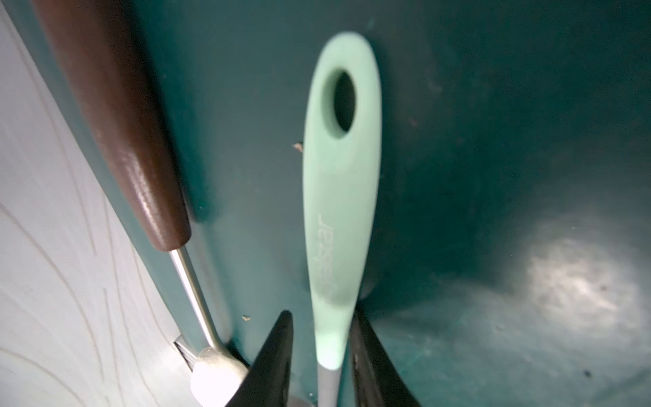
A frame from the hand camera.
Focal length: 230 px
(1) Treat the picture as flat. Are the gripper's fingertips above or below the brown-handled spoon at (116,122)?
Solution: below
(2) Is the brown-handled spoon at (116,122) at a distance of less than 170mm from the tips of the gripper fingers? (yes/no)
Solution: yes
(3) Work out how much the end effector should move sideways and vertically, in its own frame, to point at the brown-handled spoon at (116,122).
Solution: left 69mm, then up 74mm
